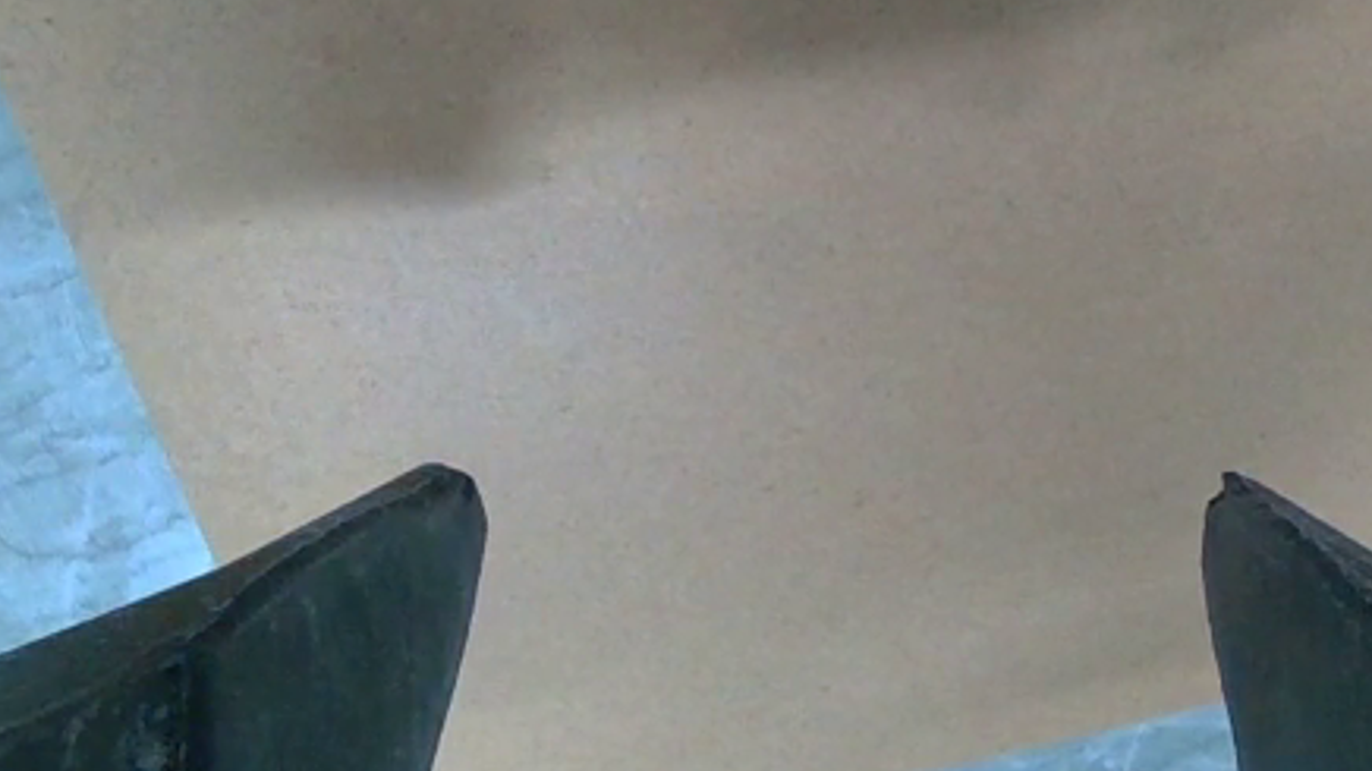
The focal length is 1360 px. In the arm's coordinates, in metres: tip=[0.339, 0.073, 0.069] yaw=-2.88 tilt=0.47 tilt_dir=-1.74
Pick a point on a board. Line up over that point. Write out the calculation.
Board: at (977, 108)
Spot straight below the gripper: (766, 276)
Offset right in the image ≈ 0.031 m
Offset up in the image ≈ 0.024 m
Image right, in the arm's axes = (cos(yaw), sin(yaw)) = (cos(-2.88), sin(-2.88)) = (-0.966, -0.259)
Image up, in the arm's axes = (-sin(yaw), cos(yaw)) = (0.259, -0.966)
Move = offset right × image right + offset up × image up = 0.031 × (-0.966, -0.259) + 0.024 × (0.259, -0.966) = (-0.024, -0.031) m
Target = tip + move = (0.339, 0.073) + (-0.024, -0.031) = (0.315, 0.042) m
Length of the move = √((-0.024)² + (-0.031)²) = 0.039 m
Already lined up (within 0.02 m)? 0.039 ≥ 0.02, so no
